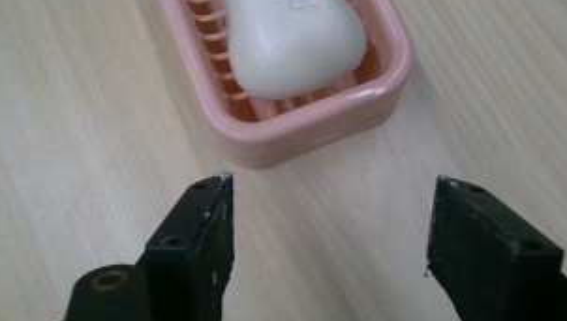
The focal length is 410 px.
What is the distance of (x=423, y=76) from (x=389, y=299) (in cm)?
10.1

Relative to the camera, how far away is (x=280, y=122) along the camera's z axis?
0.15 m

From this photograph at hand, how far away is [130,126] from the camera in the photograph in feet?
0.60

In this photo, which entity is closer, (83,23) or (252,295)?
(252,295)

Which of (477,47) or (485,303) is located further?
(477,47)

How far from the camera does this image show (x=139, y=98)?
0.19 metres

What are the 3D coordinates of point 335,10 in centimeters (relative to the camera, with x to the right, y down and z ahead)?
(1.8, -5.3, 14.4)

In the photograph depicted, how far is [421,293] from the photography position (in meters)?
0.16

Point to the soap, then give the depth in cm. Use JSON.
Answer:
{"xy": [286, 21], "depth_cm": 14.2}

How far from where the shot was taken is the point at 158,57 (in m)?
0.19

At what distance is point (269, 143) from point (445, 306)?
9.8 cm

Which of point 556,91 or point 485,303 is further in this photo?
point 556,91

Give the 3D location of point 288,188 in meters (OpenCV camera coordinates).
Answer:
(0.002, 0.012, 0.175)

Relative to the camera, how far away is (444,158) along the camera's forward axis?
7.00 inches

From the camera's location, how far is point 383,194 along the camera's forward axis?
0.17m

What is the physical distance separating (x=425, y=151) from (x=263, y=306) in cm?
9.6

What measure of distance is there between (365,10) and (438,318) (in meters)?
0.13

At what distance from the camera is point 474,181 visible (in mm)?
175
